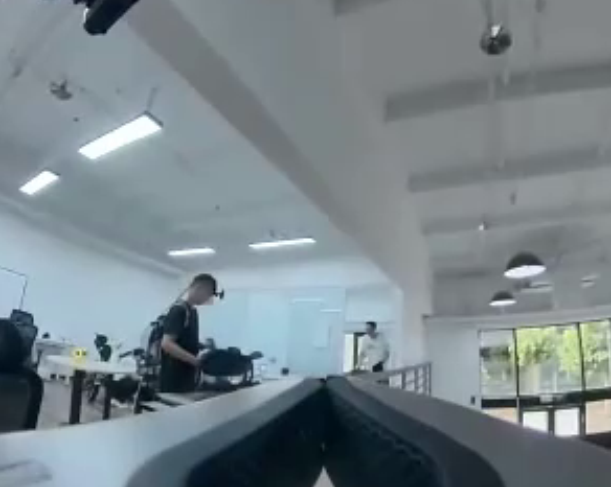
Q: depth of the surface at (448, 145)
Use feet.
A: I'd estimate 12.2 feet.
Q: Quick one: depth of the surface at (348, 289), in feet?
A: About 19.0 feet from the camera.
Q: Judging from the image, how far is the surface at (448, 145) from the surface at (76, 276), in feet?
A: Looks like 21.7 feet.
